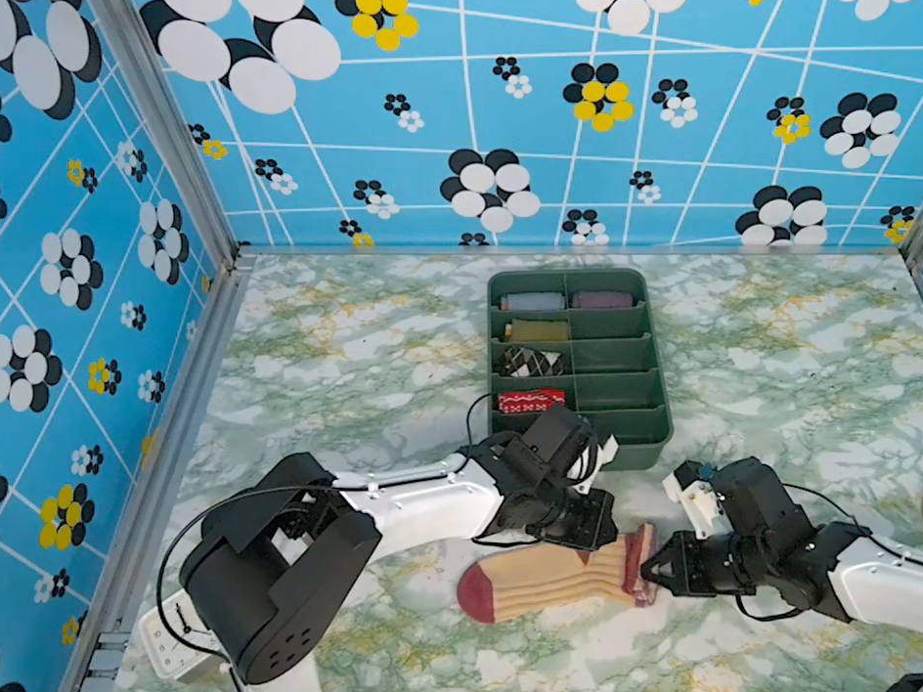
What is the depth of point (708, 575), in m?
0.77
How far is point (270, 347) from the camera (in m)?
1.10
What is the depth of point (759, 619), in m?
0.73
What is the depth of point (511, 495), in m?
0.66
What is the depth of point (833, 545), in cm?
64.9
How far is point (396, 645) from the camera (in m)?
0.83
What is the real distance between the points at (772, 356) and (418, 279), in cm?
57.2
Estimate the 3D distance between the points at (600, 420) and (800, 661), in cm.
36.1
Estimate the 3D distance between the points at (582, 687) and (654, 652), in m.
0.09
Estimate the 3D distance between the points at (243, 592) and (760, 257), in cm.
99.3
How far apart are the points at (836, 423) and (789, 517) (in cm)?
36.1
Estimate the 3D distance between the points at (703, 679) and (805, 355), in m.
0.50
